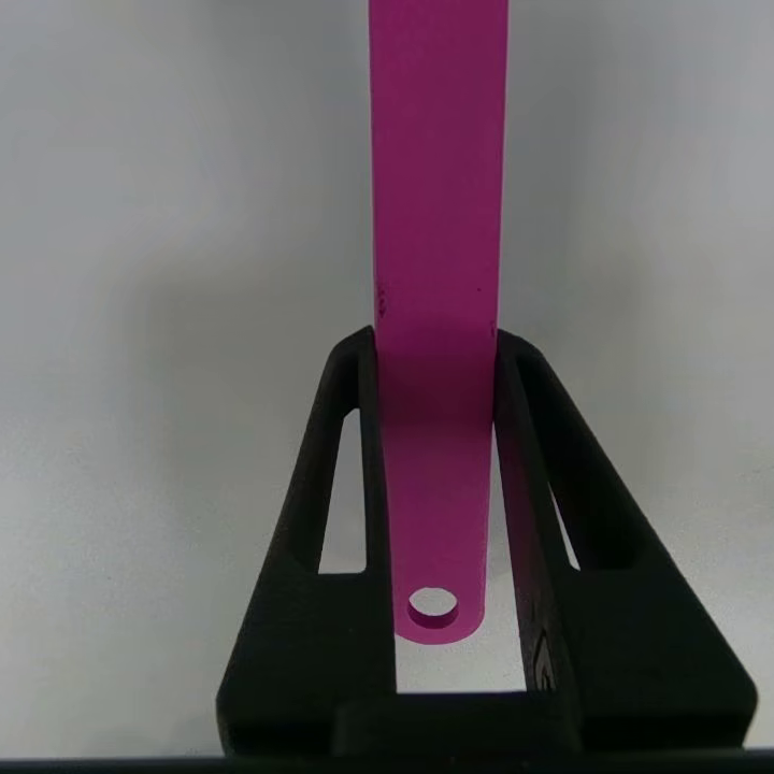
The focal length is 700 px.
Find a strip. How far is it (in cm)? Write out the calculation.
Location: (438, 214)
Opposite edges: (375, 322), (496, 322)
Span in the image = 496 - 375 = 121 px
Actual span ≈ 2.0 cm
Depth = focal length × actual span / span in the image = 700 × 2.0 / 121 = 11.6 cm
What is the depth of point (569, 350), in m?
0.145
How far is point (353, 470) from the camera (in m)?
0.148
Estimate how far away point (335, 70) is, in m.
0.139
